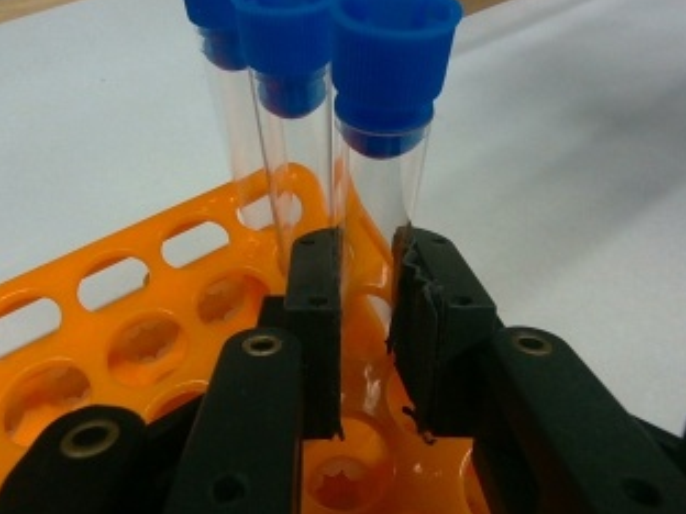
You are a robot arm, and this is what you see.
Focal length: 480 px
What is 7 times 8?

56

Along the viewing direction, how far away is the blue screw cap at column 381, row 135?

57 millimeters from the camera.

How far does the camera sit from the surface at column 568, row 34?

Maybe 291 millimeters.

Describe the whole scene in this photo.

A black two-fingered gripper reaches toward clear tubes with blue caps, which stand in an orange rack with round holes. The rack rests on a white surface, with a bit of brown showing at the top edge.

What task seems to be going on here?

The gripper seems to be picking up or placing a capped tube at the rack.

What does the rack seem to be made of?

It seems to be made of shiny plastic.

